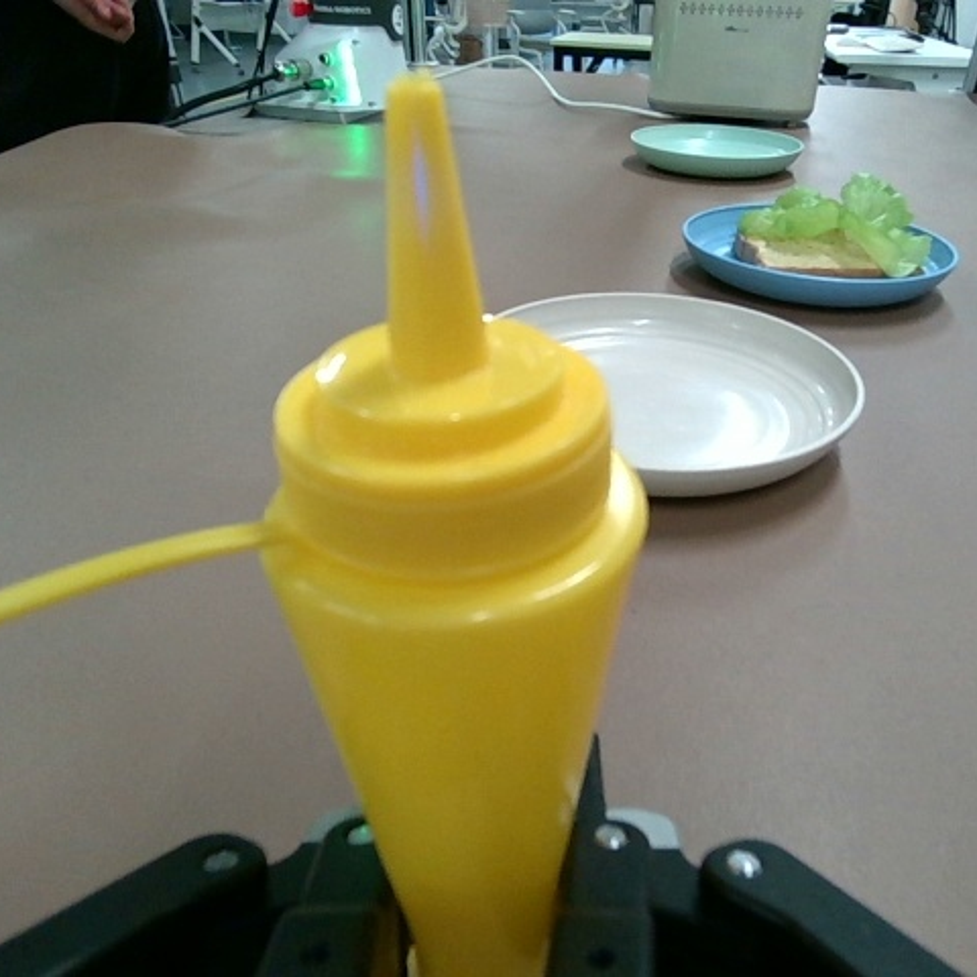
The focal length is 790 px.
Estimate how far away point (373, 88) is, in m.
1.099
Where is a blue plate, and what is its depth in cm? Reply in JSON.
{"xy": [798, 285], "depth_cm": 51.0}
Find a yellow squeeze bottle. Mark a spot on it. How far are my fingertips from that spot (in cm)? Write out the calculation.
Where the fingertips would meet: at (510, 778), depth ~ 16.4 cm
Yellow squeeze bottle: at (456, 518), depth ~ 7.3 cm
Forward = object depth - fingertip depth = 7.3 - 16.4 = -9.1 cm
Right of the fingertips ~ 0.1 cm
Down from the fingertips ~ -5.7 cm
Total distance = sqrt(forward**2 + right**2 + down**2) = sqrt((-9.1)**2 + 0.1**2 + (-5.7)**2) = 10.7 cm
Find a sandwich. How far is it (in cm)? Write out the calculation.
Location: (857, 235)
Edges: (739, 225), (908, 225)
Apparent size = 908 - 739 = 169 px
True size ~ 12.2 cm
Distance from the camera = focal length * true size / apparent size = 790 * 12.2 / 169 = 57.0 cm
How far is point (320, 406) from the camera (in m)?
0.076
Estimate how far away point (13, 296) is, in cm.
49.8
